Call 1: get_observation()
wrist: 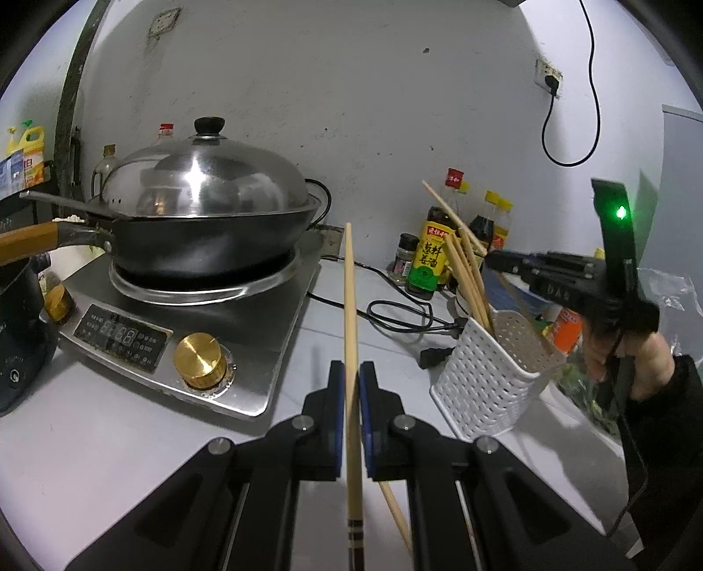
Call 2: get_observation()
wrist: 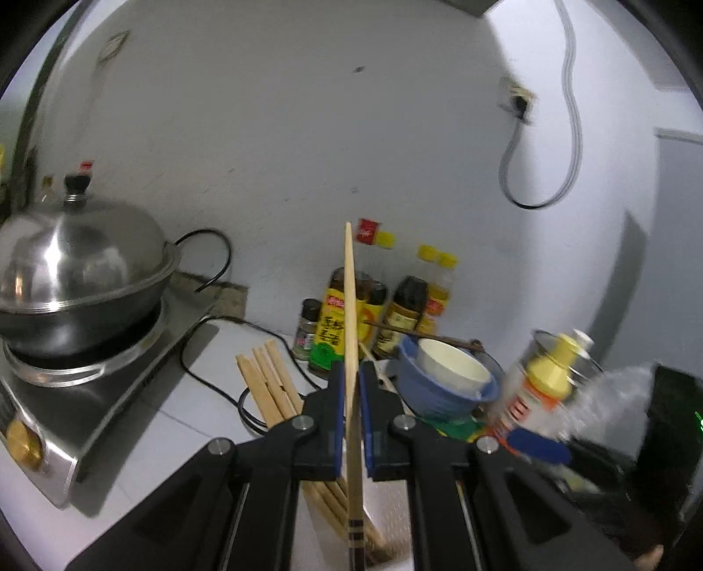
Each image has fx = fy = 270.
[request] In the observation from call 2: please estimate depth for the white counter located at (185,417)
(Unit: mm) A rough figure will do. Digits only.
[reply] 274
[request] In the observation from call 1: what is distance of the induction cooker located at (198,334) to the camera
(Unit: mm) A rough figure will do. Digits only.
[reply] 183
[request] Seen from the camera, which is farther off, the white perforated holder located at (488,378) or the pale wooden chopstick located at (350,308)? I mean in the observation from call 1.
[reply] white perforated holder
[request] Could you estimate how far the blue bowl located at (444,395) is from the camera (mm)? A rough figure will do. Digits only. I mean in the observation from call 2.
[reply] 307
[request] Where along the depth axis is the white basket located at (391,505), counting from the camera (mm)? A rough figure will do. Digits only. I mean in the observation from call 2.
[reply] 192
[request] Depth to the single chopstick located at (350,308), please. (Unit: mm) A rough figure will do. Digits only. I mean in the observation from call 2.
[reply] 157
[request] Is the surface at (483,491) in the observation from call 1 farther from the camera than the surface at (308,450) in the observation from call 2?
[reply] No.
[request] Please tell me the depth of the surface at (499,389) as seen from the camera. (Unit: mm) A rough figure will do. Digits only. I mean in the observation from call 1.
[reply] 213
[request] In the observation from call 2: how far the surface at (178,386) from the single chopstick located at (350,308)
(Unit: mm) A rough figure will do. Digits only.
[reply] 314
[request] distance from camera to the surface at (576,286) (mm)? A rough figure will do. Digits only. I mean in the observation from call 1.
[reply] 141
